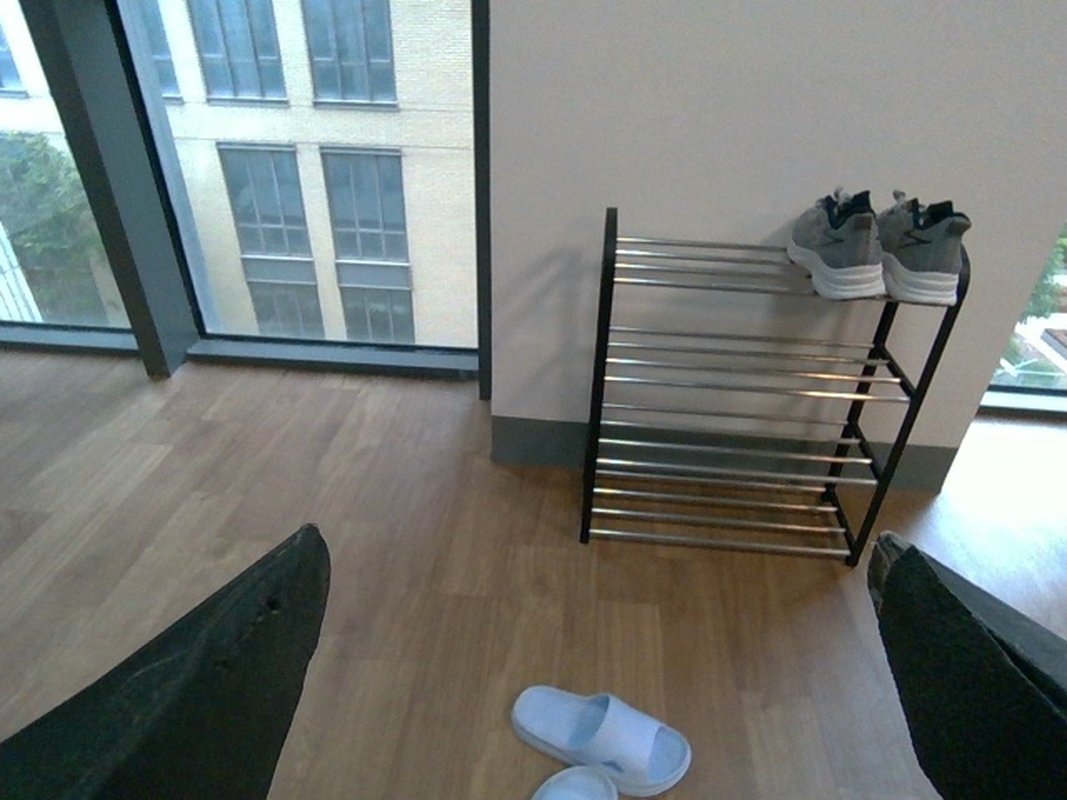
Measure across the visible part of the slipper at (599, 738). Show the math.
True size ≈ 8.1 cm
Endpoints: (587, 763), (619, 699)
Size in the image = sqrt((619 - 587)^2 + (763 - 699)^2) = 72 px
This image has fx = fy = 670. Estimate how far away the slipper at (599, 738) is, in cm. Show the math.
Distance from the camera = focal length * true size / size in the image = 670 * 8.1 / 72 = 75.4 cm
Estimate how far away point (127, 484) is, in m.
1.24
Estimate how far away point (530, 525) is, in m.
1.14
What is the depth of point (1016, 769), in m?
0.07
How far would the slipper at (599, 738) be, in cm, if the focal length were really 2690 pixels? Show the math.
Distance from the camera = focal length * true size / size in the image = 2690 * 8.1 / 72 = 302.6 cm
